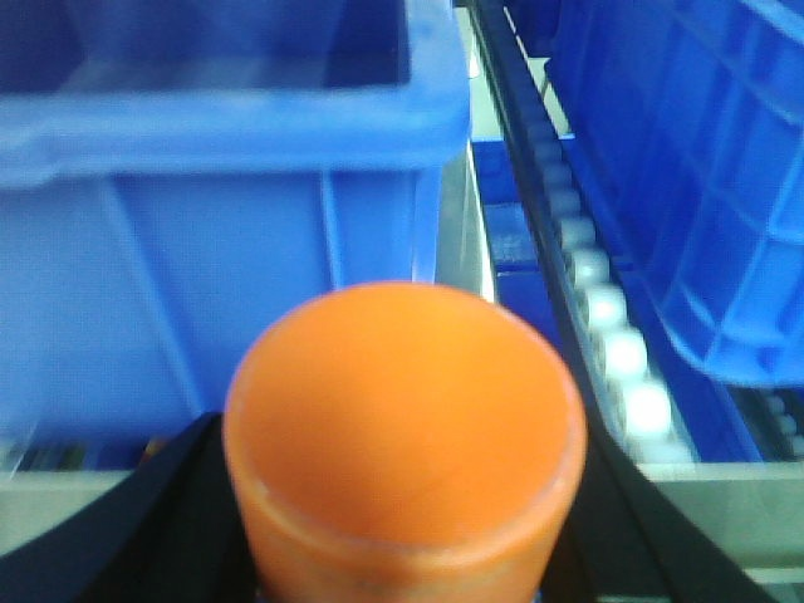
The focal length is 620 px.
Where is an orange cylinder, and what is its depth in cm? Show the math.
Pixel: (402, 416)
Edges: (222, 442), (586, 442)
Span in the image = 586 - 222 = 364 px
True span ≈ 4.4 cm
Depth = focal length · true span / span in the image = 620 · 4.4 / 364 = 7.5 cm
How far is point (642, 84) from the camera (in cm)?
35.9
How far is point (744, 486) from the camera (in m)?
0.25
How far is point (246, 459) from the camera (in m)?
0.07
